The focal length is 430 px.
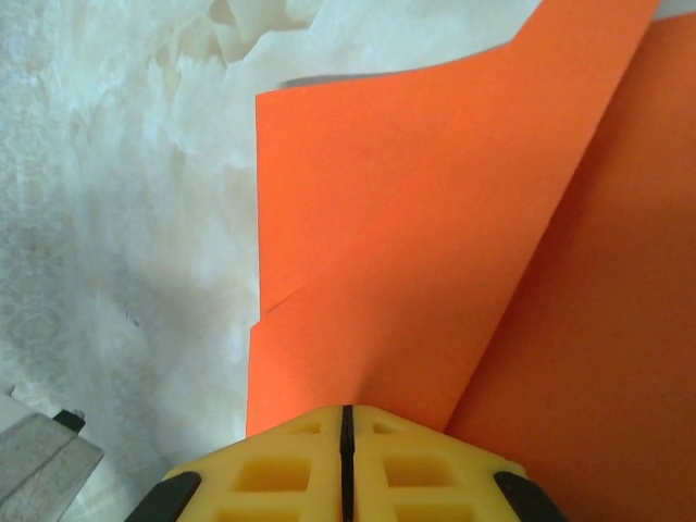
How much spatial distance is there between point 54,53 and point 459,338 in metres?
0.265

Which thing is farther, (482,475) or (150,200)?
(150,200)

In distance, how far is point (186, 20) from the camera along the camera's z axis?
13.5cm

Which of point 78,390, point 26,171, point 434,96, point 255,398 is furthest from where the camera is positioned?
point 26,171

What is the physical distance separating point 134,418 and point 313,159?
0.499 ft

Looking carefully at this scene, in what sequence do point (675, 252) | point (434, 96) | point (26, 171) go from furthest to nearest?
point (26, 171) > point (434, 96) > point (675, 252)

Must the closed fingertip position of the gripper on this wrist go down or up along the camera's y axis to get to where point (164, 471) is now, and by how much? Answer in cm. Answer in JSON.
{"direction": "down", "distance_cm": 4.6}

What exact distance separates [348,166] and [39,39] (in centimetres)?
26.0

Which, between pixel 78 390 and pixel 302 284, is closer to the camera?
pixel 302 284

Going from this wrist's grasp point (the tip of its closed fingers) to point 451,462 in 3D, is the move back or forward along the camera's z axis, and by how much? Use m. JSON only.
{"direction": "back", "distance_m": 0.026}

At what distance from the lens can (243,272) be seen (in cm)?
12.3

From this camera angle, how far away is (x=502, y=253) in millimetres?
67

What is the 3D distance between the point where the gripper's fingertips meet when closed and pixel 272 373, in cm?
2.8

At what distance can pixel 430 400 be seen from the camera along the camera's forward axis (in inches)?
3.08

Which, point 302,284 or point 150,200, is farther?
point 150,200

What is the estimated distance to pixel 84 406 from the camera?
229 millimetres

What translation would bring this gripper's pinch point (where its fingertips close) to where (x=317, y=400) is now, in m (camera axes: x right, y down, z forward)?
(-0.008, -0.004, 0.006)

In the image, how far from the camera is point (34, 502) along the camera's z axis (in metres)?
0.096

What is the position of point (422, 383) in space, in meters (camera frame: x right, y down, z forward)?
(0.014, 0.022, 0.079)

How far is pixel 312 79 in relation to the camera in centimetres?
9.9

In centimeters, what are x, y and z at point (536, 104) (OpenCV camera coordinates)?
(2.7, -2.3, 6.2)

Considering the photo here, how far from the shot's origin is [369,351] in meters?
0.087

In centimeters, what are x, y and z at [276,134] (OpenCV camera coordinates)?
(-1.7, -3.1, 10.2)

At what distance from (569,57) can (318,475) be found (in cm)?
7.0

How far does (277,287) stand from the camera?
10.7cm

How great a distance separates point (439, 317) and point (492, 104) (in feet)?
0.117

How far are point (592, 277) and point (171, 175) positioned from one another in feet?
0.440
